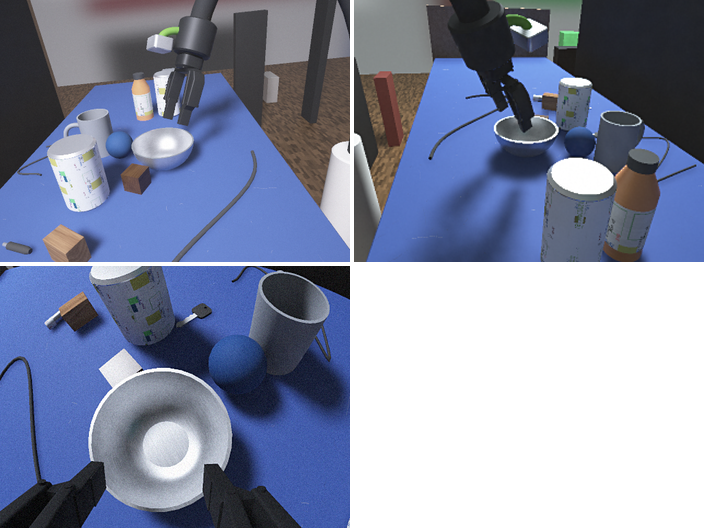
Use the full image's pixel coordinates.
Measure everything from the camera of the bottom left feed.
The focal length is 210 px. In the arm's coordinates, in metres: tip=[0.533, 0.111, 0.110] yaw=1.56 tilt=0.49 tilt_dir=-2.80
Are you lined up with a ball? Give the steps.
Ball: at (237, 364)
Going straight down, the gripper lands at: (172, 476)
Offset right in the image: about 0.064 m
Offset up in the image: about 0.091 m
Image right, in the arm's axes = (cos(yaw), sin(yaw)) = (cos(1.56), sin(1.56)) = (0.011, 1.000)
Image up, in the arm's axes = (-sin(yaw), cos(yaw)) = (-1.000, 0.011)
Move = offset right * image right + offset up * image up = 0.064 * (0.011, 1.000) + 0.091 * (-1.000, 0.011) = (-0.090, 0.065) m
Target = tip + move = (0.533, 0.111) + (-0.090, 0.065) = (0.443, 0.176) m
Length of the move = sqrt((-0.090)^2 + 0.065^2) = 0.111 m
Lined up (within 0.02 m)? 0.111 >= 0.02, so no
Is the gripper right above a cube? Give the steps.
Cube: at (120, 368)
Going straight down, the gripper lands at: (172, 476)
Offset right in the image: about -0.051 m
Offset up in the image: about 0.108 m
Image right, in the arm's axes = (cos(yaw), sin(yaw)) = (cos(1.56), sin(1.56)) = (0.011, 1.000)
Image up, in the arm's axes = (-sin(yaw), cos(yaw)) = (-1.000, 0.011)
Move = offset right * image right + offset up * image up = -0.051 * (0.011, 1.000) + 0.108 * (-1.000, 0.011) = (-0.109, -0.050) m
Target = tip + move = (0.533, 0.111) + (-0.109, -0.050) = (0.424, 0.061) m
Length of the move = sqrt((-0.109)^2 + (-0.050)^2) = 0.120 m
Lined up (within 0.02 m)? 0.120 >= 0.02, so no
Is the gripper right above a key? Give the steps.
Key: at (197, 313)
Going straight down, the gripper lands at: (172, 476)
Offset right in the image: about 0.033 m
Offset up in the image: about 0.202 m
Image right, in the arm's axes = (cos(yaw), sin(yaw)) = (cos(1.56), sin(1.56)) = (0.011, 1.000)
Image up, in the arm's axes = (-sin(yaw), cos(yaw)) = (-1.000, 0.011)
Move = offset right * image right + offset up * image up = 0.033 * (0.011, 1.000) + 0.202 * (-1.000, 0.011) = (-0.202, 0.035) m
Target = tip + move = (0.533, 0.111) + (-0.202, 0.035) = (0.331, 0.146) m
Length of the move = sqrt((-0.202)^2 + 0.035^2) = 0.205 m
Lined up (within 0.02 m)? 0.205 >= 0.02, so no
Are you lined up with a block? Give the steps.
Block: at (78, 311)
Going straight down, the gripper lands at: (172, 476)
Offset right in the image: about -0.139 m
Offset up in the image: about 0.223 m
Image right, in the arm's axes = (cos(yaw), sin(yaw)) = (cos(1.56), sin(1.56)) = (0.011, 1.000)
Image up, in the arm's axes = (-sin(yaw), cos(yaw)) = (-1.000, 0.011)
Move = offset right * image right + offset up * image up = -0.139 * (0.011, 1.000) + 0.223 * (-1.000, 0.011) = (-0.225, -0.137) m
Target = tip + move = (0.533, 0.111) + (-0.225, -0.137) = (0.308, -0.026) m
Length of the move = sqrt((-0.225)^2 + (-0.137)^2) = 0.263 m
Lined up (within 0.02 m)? 0.263 >= 0.02, so no
